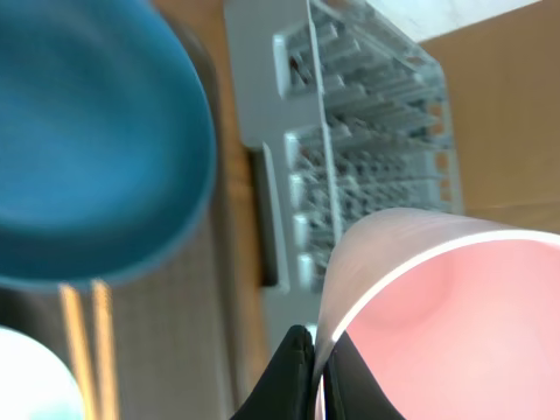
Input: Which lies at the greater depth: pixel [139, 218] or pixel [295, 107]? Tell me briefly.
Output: That's pixel [295, 107].
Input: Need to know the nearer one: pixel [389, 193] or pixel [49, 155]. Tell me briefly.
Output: Pixel [49, 155], I think.
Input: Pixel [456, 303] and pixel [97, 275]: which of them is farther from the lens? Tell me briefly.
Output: Looks like pixel [97, 275].
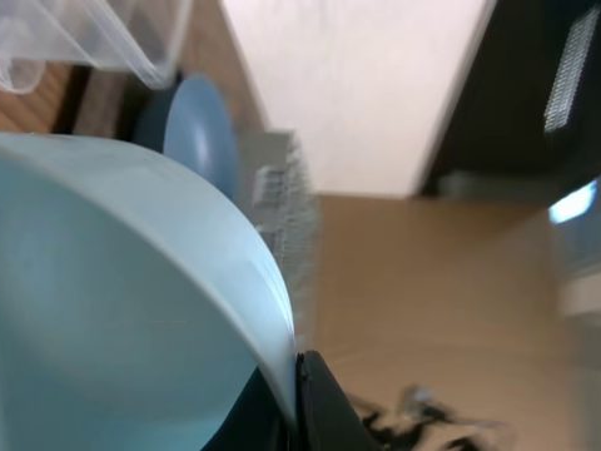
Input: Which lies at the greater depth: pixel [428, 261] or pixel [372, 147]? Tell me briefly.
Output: That's pixel [428, 261].
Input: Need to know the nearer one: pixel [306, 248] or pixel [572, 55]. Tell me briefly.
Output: Pixel [572, 55], I think.
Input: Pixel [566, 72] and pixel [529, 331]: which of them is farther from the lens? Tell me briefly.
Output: Looks like pixel [529, 331].
